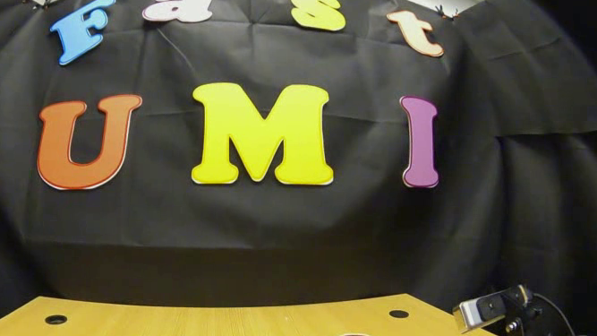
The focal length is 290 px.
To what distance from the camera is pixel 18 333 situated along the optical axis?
0.774 ft

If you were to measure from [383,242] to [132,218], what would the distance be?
0.630 meters

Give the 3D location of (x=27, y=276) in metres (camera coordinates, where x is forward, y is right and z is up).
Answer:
(0.425, -0.675, -0.269)

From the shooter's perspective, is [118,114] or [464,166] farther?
[464,166]

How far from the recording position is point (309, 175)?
683 mm

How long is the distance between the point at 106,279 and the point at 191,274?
0.684 ft

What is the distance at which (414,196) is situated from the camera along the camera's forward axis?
75.3cm

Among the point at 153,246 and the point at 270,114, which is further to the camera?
the point at 270,114

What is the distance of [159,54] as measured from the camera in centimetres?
65.1

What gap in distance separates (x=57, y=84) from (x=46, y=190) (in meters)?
0.343

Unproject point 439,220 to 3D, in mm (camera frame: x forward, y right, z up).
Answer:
(762, 424, -143)

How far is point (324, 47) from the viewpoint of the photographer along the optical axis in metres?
0.777

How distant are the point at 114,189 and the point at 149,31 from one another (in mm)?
521

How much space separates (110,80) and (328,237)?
715 mm

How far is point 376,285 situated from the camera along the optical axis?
700mm

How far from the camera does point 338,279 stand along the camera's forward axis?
2.195 feet

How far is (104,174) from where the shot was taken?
546mm

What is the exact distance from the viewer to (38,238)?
0.453 m

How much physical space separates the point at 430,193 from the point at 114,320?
2.862 ft

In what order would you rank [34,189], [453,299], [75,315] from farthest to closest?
[453,299]
[34,189]
[75,315]

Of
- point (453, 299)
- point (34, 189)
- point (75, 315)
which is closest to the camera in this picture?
point (75, 315)

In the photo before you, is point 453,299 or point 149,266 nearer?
point 149,266

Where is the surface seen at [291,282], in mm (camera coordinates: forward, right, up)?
(631, -9, -305)
